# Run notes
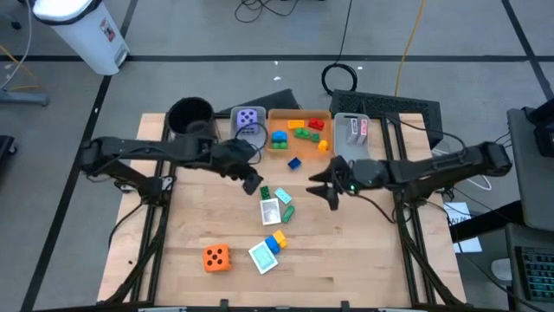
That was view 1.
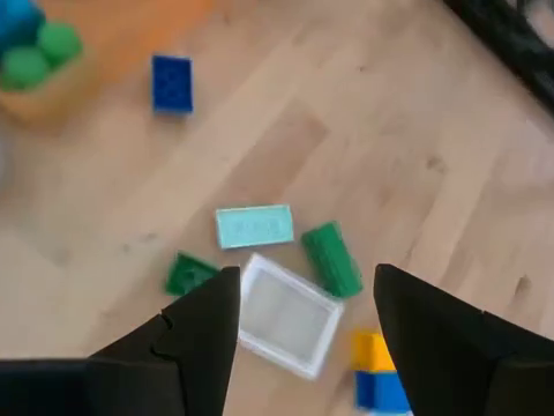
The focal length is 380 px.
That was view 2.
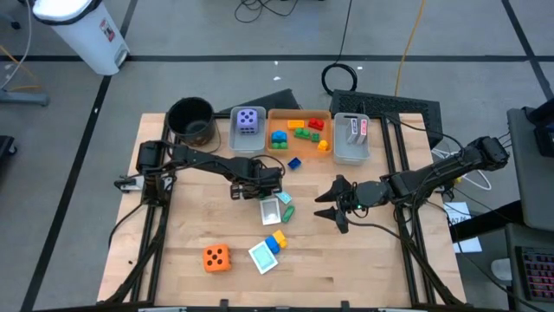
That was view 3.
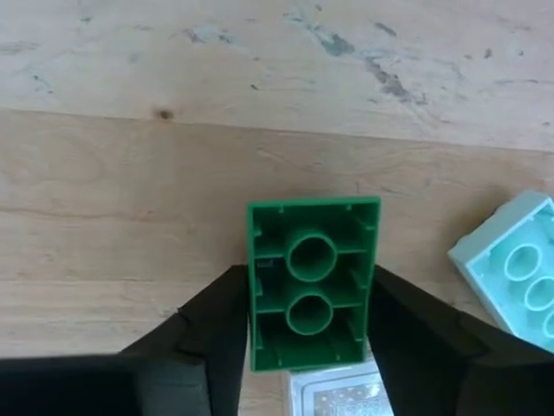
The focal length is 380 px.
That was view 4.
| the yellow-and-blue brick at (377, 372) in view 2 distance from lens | 11.8 inches |
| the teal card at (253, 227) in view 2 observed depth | 12.3 inches |
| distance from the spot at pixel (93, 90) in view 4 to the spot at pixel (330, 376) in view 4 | 4.0 inches |
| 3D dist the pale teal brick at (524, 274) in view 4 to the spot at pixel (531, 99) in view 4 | 2.1 inches |
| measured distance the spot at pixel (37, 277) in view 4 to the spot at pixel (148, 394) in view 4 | 3.5 inches |
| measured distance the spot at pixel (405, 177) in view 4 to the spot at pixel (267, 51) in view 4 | 2.2 inches |
